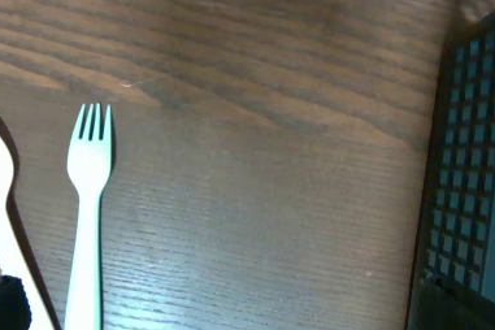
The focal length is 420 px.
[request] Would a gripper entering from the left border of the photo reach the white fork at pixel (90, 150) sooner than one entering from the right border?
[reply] yes
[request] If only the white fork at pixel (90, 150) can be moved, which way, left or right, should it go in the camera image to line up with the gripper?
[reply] right
